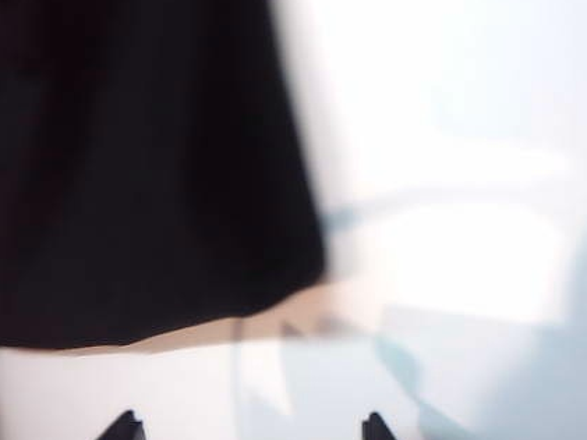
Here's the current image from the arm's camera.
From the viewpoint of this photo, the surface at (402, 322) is 12 centimeters away.
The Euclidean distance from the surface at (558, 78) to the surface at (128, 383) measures 21 centimeters.
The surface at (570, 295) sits 9 centimeters from the camera.
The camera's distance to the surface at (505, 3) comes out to 9 centimeters.
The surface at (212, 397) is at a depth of 19 centimeters.
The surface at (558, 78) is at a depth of 8 centimeters.
